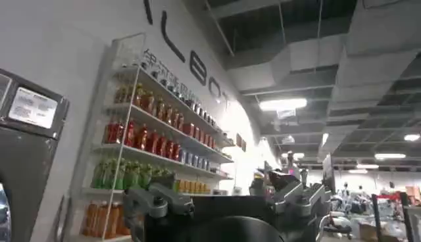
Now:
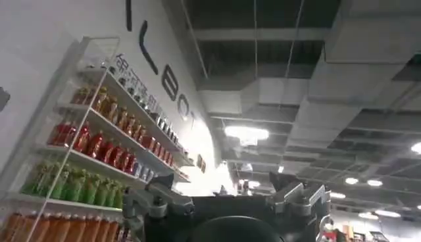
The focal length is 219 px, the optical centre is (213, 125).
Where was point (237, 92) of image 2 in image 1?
[266, 64]
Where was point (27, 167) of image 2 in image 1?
[91, 165]
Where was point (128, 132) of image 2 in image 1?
[168, 122]
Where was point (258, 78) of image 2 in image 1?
[287, 44]
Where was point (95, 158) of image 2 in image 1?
[144, 150]
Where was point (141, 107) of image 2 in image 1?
[176, 96]
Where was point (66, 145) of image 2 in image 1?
[118, 141]
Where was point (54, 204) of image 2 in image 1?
[119, 194]
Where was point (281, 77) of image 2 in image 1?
[313, 38]
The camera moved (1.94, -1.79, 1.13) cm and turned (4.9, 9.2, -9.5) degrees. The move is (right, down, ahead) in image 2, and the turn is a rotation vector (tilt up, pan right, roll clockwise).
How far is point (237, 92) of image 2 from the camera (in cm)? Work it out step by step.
Match in image 1: (266, 64)
Lens distortion: small
Without the rotation = (266, 64) rotated by (-4.9, -9.2, 9.5) degrees = (237, 91)
Disparity in y = 91 − 92 = -1 px, too small to triangulate
Depth ≈ 493.0 cm
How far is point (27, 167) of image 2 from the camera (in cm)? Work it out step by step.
Match in image 1: (91, 165)
Lens distortion: small
Without the rotation = (91, 165) rotated by (-4.9, -9.2, 9.5) degrees = (30, 164)
Disparity in x = 30 − 27 = 3 px, too small to triangulate
Depth ≈ 147.7 cm
